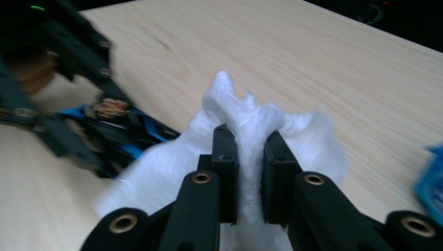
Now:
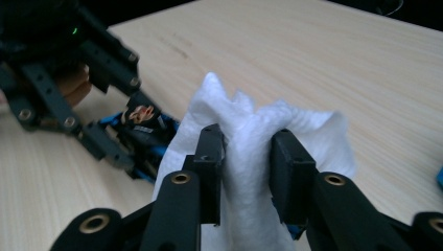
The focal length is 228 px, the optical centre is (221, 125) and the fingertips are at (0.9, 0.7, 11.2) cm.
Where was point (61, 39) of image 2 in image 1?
[19, 16]
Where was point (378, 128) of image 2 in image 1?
[359, 135]
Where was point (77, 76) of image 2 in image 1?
[38, 61]
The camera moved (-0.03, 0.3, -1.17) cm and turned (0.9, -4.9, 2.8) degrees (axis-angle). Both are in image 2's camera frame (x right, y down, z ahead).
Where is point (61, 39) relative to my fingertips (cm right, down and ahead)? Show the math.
Match in image 1: (19, 16)
Lens distortion: small, but the point shifts too little to triangulate reliably
Estimated depth ~ 15.5 cm
Right of the camera = (x - centre x) * depth / focal length = (61 - 221) * 15.5 / 228 = -10.9 cm
Down from the camera = (y - centre y) * depth / focal length = (39 - 125) * 15.5 / 228 = -5.8 cm
Offset = (right, down, depth) - fingertips = (-10.9, -5.8, 15.5) - (0.9, 0.7, 11.2) = (-11.8, -6.5, 4.3) cm
Between the fingers? no
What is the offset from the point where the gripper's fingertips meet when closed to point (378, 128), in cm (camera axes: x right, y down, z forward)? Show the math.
Match in image 1: (359, 135)
Lens distortion: small, but the point shifts too little to triangulate reliably
Estimated depth ~ 22.1 cm
Right of the camera ~ 15.4 cm
Down from the camera ~ 0.3 cm
Offset = (right, down, depth) - fingertips = (15.4, 0.3, 22.1) - (0.9, 0.7, 11.2) = (14.5, -0.4, 10.9) cm
Between the fingers? no
